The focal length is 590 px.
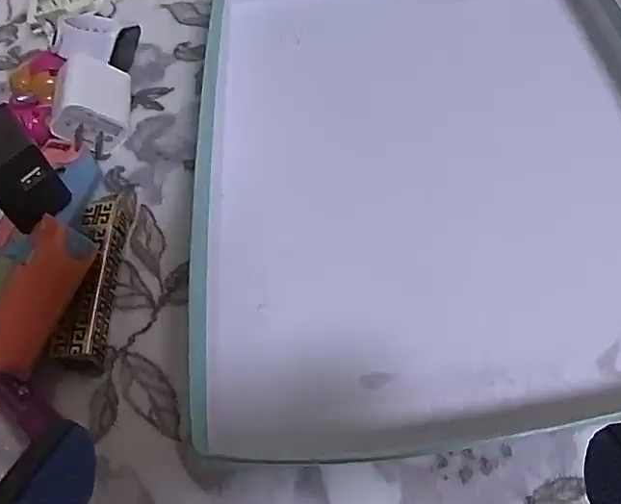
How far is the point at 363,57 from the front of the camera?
319mm

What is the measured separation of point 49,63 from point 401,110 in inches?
7.95

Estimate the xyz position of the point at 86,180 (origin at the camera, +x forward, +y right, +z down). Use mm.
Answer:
(283, -113, -36)

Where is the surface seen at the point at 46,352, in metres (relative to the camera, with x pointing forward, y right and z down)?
(0.249, -0.120, 0.045)

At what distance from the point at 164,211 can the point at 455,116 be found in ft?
0.499

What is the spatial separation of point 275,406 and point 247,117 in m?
0.154

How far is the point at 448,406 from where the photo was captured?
0.215 metres

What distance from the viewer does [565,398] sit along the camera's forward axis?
0.685 ft

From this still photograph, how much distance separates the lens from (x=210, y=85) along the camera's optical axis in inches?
11.32

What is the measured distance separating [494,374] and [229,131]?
17.7 cm

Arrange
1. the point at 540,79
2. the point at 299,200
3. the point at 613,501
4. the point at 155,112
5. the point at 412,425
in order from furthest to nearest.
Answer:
the point at 155,112
the point at 540,79
the point at 299,200
the point at 412,425
the point at 613,501

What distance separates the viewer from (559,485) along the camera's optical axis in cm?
19.4

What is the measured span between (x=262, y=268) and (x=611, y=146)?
0.182 meters

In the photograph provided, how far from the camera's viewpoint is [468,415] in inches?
8.35

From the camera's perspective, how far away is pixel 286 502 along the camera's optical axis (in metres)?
0.205

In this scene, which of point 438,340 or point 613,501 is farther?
point 438,340

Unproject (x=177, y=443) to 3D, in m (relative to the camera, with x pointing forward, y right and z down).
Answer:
(0.221, -0.053, 0.075)

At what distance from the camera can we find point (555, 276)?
23.6 centimetres

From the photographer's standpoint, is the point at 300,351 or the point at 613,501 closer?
the point at 613,501

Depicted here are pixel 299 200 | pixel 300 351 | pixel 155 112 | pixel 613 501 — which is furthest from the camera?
pixel 155 112

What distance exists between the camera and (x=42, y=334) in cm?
22.8

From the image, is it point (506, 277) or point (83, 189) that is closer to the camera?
point (506, 277)

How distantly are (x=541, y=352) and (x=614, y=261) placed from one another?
0.057 metres
